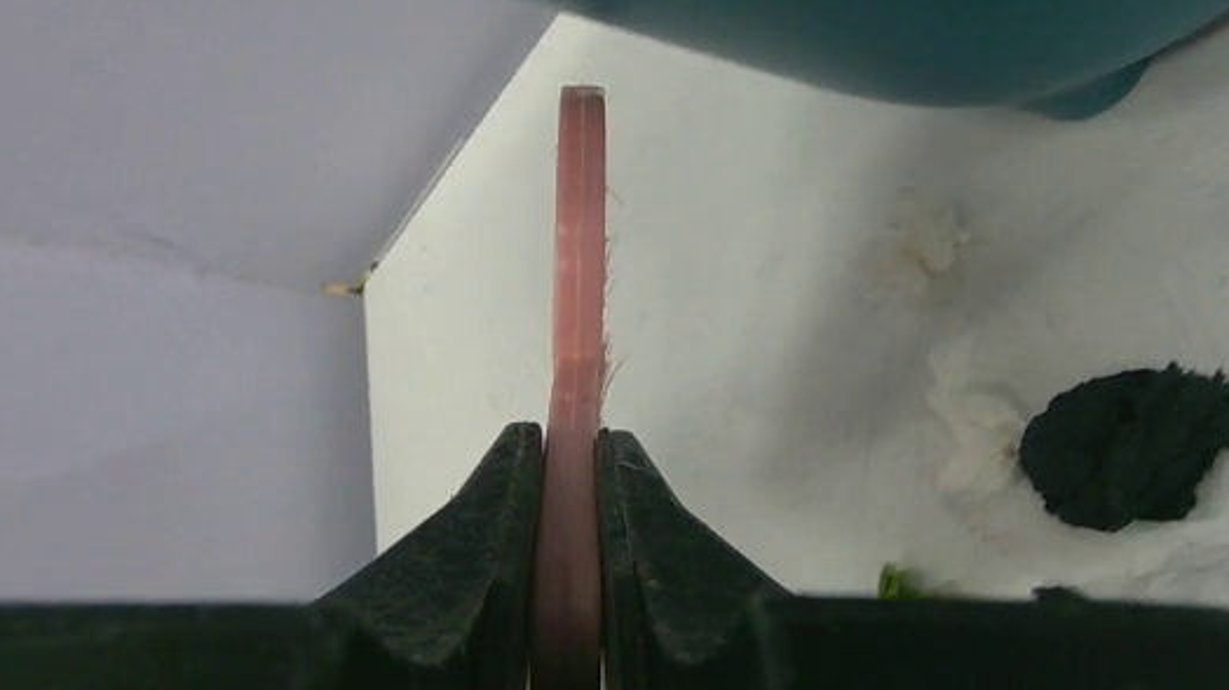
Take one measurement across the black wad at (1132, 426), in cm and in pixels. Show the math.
Real span ≈ 3.5 cm
Edges: (1123, 371), (1149, 519)
Span in the image = √((1149 − 1123)² + (519 − 371)²) = 150 px
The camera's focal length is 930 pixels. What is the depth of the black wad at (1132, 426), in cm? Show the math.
Distance from the camera = focal length × real span ÷ span in the image = 930 × 3.5 ÷ 150 = 21.7 cm
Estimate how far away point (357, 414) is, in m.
0.758
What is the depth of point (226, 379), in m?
0.711
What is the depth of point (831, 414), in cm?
31.4
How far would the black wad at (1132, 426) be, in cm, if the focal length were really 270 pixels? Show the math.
Distance from the camera = focal length × real span ÷ span in the image = 270 × 3.5 ÷ 150 = 6.3 cm
